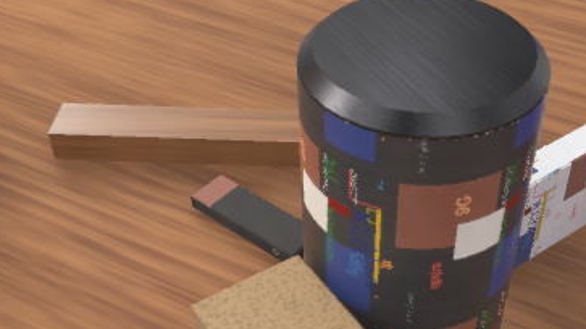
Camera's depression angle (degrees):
40°
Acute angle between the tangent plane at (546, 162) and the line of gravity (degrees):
90°
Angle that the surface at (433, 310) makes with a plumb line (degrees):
0°
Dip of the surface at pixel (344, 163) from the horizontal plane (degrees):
90°
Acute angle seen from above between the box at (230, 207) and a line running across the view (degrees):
41°
